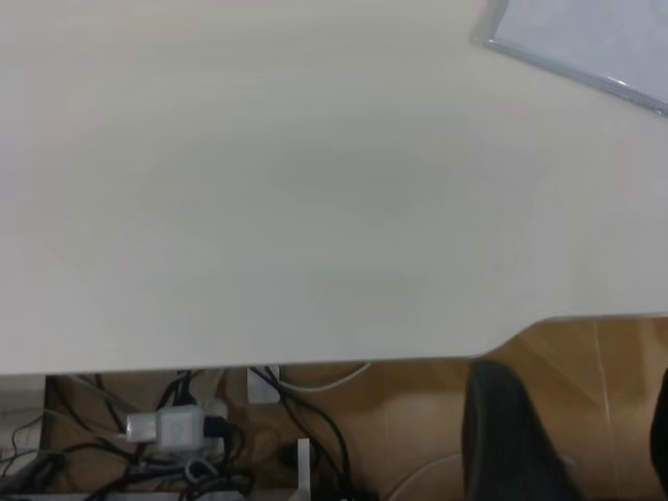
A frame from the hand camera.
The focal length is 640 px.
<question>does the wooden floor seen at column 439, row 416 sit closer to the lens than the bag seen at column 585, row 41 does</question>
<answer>no</answer>
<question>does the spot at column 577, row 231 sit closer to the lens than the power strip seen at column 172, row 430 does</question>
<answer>yes</answer>
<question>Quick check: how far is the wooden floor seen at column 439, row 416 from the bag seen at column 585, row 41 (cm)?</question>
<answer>approximately 98.8 centimetres</answer>
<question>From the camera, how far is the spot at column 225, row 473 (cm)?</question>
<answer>approximately 132.0 centimetres</answer>
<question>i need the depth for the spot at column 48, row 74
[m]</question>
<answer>approximately 0.503 metres</answer>
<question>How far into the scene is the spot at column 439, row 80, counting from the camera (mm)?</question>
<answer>approximately 488 millimetres</answer>
